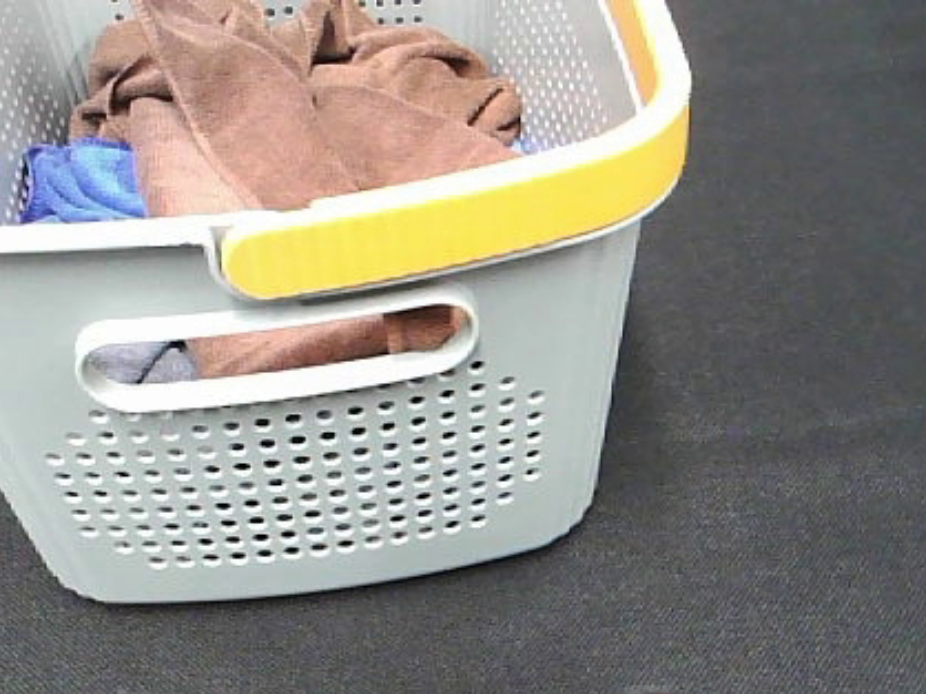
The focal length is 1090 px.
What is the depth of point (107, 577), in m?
0.421
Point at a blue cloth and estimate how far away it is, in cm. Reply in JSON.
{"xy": [83, 182], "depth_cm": 50.2}
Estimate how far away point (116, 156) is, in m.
0.515
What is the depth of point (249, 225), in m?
0.288
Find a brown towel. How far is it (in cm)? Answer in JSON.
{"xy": [244, 111], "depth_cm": 50.6}
